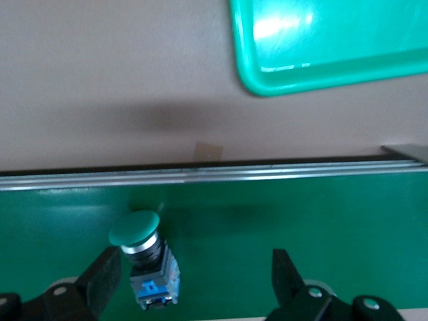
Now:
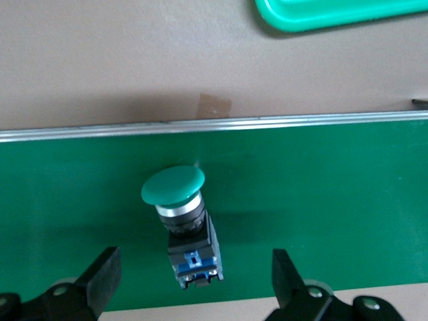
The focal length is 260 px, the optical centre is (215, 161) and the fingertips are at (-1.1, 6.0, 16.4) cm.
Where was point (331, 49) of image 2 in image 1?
[307, 107]
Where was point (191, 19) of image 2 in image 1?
[187, 82]
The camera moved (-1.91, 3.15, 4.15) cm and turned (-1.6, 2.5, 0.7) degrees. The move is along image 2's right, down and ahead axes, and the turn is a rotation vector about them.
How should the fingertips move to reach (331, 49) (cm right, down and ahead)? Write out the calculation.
Same point in image 1: (307, 107)
Lens distortion: small
With the camera's turn undone = (307, 107) rotated by (1.6, -2.5, -0.7) degrees = (294, 99)
Shift in y = 99 - 49 = 50 px
Pixels from centre = 99 - 161 = -62 px
Depth = (focal length · move down - pixels from centre · move ahead) / shift = (260 · 3.15 - (-62) · 4.15) / 50 = (819 - (-257.3)) / 50 = 1076.3 / 50 = 21.5 cm
Right of the camera = (x - centre x) · depth / focal length = (331 - 215) · 21.5 / 260 = 9.6 cm
Down from the camera = (y - centre y) · depth / focal length = (49 - 161) · 21.5 / 260 = -9.3 cm
From the fingertips = (right, down, depth) - fingertips = (9.6, -9.3, 21.5) - (-1.1, 6.0, 16.4) = (10.7, -15.3, 5.1) cm
Between the fingers? no
